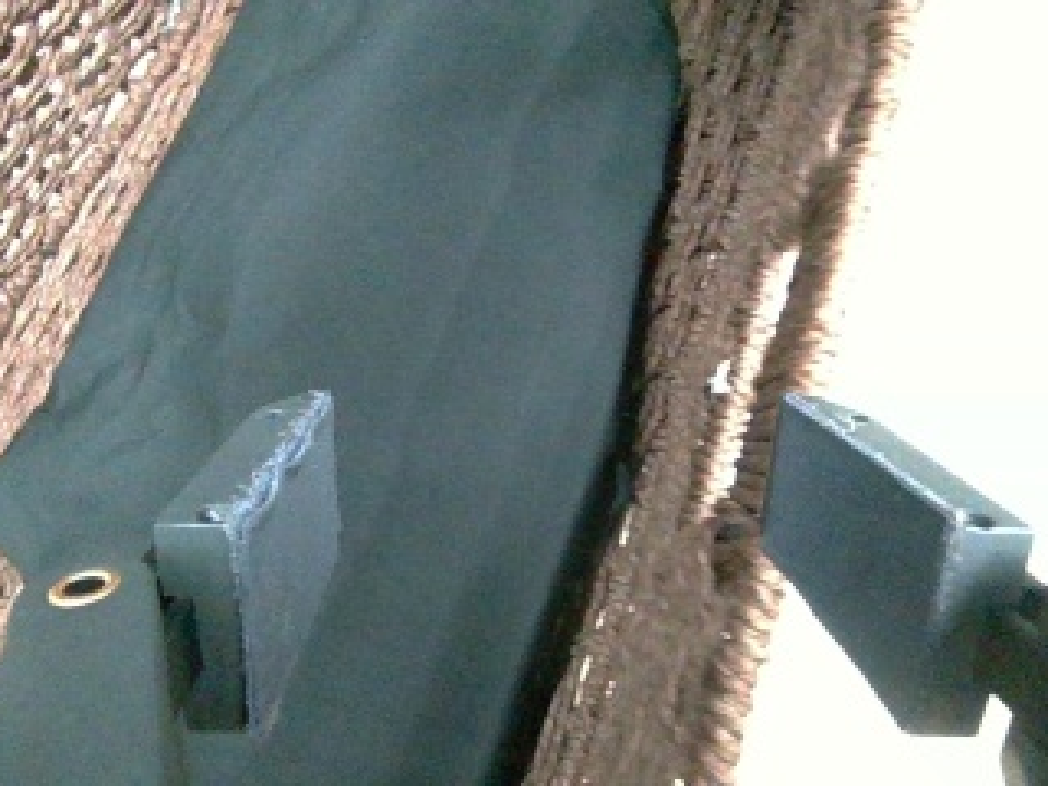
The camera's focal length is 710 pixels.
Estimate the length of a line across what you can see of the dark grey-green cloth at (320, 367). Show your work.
True size ~ 18.5 cm
Edge pixels: (78, 326), (621, 419)
Size in pixels = sqrt((621 - 78)**2 + (419 - 326)**2) = 551 px
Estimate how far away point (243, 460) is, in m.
0.079
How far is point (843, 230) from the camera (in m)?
0.142
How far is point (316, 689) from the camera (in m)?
0.195
